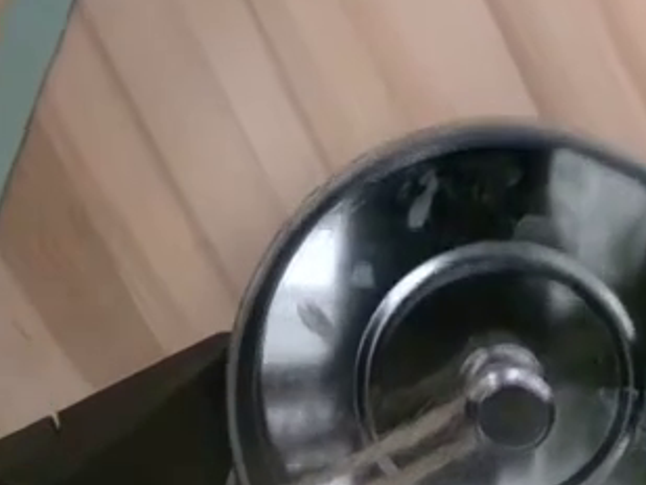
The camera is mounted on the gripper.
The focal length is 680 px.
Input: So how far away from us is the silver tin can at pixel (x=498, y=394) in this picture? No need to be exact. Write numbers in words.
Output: Four inches
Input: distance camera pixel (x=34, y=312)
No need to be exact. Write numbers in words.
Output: Eight inches
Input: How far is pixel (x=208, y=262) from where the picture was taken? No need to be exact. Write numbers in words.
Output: Seven inches
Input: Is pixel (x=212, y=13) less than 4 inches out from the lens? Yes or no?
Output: No
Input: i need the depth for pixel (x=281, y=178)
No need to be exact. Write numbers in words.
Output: Seven inches
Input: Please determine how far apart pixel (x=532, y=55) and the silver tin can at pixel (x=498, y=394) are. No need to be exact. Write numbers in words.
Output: Four inches
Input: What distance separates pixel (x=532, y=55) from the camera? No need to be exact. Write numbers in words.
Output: Seven inches
